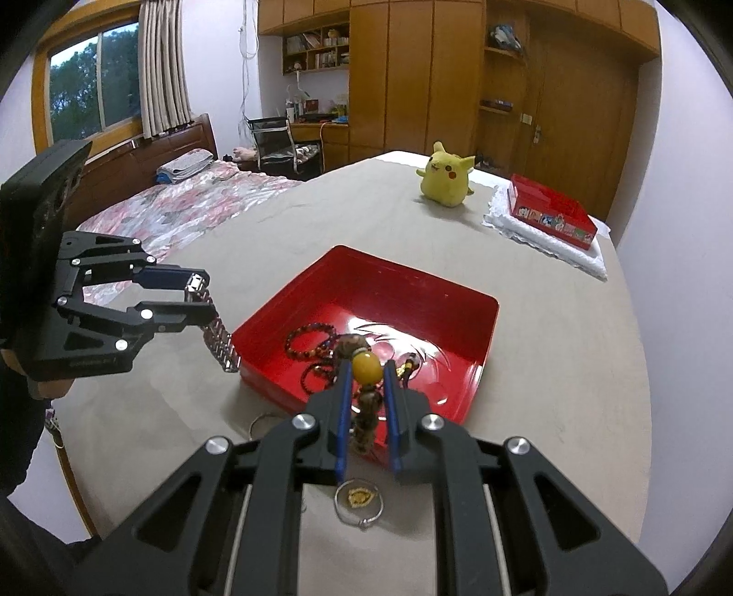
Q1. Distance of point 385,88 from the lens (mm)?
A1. Looks like 1785 mm.

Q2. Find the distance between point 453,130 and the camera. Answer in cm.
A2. About 176 cm.

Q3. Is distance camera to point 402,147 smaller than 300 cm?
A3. yes

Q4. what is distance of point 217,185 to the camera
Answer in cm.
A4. Estimated at 176 cm.

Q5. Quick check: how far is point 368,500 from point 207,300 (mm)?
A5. About 227 mm.

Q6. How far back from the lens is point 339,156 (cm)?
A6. Approximately 241 cm.

